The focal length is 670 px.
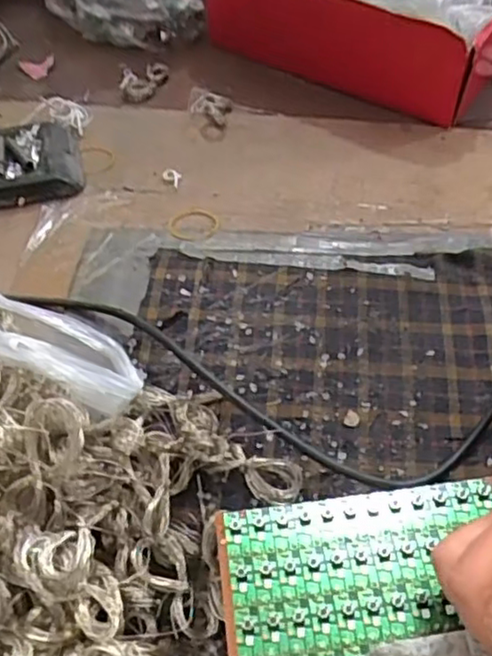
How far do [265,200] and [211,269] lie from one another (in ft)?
0.236

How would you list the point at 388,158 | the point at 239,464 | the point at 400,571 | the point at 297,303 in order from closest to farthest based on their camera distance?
the point at 400,571
the point at 239,464
the point at 297,303
the point at 388,158

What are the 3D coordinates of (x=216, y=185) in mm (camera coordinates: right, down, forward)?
(-18, -90, 453)

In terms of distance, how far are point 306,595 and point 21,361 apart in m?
0.151

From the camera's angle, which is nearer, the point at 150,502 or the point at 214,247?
the point at 150,502

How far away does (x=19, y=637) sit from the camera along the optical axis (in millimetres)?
224

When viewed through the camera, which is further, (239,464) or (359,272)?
(359,272)

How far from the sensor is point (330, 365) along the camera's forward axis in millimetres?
358

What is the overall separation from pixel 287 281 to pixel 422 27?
0.186m

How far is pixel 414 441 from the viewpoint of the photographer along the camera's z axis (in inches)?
12.83

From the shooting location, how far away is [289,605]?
0.253m

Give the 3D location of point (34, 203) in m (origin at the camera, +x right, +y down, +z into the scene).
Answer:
(-0.133, -0.076, 0.449)

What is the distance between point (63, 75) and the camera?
541mm

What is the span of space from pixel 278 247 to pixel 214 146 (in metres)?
0.108

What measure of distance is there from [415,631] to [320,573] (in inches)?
1.71

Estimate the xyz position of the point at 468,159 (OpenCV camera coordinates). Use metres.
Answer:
(0.152, -0.113, 0.464)

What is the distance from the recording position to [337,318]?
37.9 cm

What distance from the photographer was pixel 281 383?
35.2 cm

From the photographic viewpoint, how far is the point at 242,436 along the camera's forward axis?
12.99 inches

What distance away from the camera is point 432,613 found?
0.247m

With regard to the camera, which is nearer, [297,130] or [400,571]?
[400,571]

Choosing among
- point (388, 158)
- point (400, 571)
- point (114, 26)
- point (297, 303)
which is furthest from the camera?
point (114, 26)

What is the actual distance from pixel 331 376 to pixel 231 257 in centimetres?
10.4
